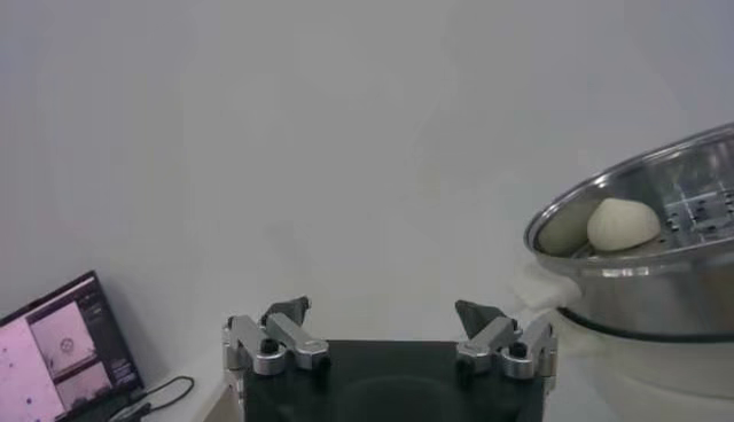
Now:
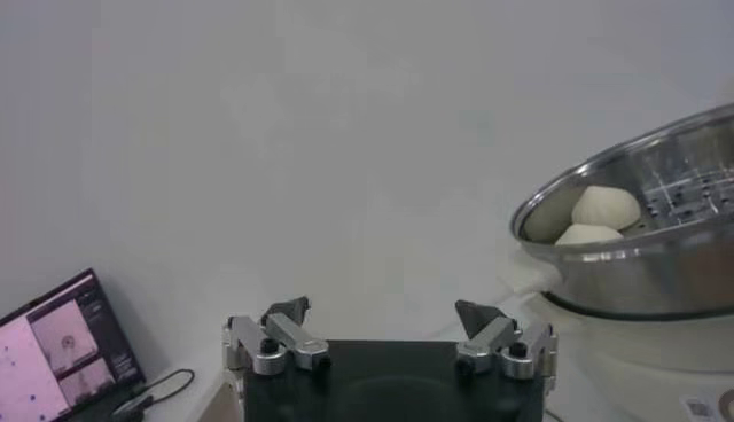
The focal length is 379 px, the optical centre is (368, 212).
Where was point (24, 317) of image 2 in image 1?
[24, 318]
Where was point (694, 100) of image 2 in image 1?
[713, 112]
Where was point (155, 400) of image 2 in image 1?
[153, 408]
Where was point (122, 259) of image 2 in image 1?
[124, 262]
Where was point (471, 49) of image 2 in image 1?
[484, 57]
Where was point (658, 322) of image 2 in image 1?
[687, 344]
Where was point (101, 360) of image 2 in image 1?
[99, 364]
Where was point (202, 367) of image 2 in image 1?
[202, 375]
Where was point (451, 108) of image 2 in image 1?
[462, 116]
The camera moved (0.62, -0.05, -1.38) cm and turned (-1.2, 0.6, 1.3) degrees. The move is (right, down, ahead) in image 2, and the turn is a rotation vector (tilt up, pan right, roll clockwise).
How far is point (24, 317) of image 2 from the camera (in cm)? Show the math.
In image 1: (24, 318)
Lens distortion: small
Without the rotation = (24, 318) rotated by (1.2, -0.6, -1.3) degrees = (21, 318)
Shift in x = 21 - 24 = -3 px, too small to triangulate
Estimated depth ≈ 77.3 cm
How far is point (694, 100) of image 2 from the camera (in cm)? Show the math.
In image 1: (713, 112)
Lens distortion: small
Without the rotation = (713, 112) rotated by (1.2, -0.6, -1.3) degrees = (705, 97)
Shift in x = 705 - 694 = 11 px
Pixels from centre = 705 - 368 = 337 px
Depth = (focal length * move right - pixels from centre * move ahead) / shift = (379 * 0.62 - 337 * (-1.38)) / 11 = (234.98 - (-465.06)) / 11 = 700.04 / 11 = 63.6 cm
